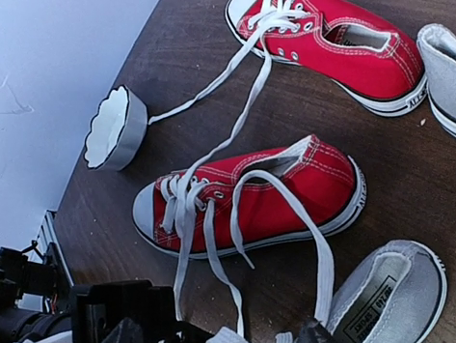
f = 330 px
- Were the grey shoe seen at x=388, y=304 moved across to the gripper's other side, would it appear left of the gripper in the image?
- Yes.
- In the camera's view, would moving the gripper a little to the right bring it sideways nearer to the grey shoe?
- Yes.
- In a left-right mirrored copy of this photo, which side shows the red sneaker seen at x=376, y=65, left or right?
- Left.
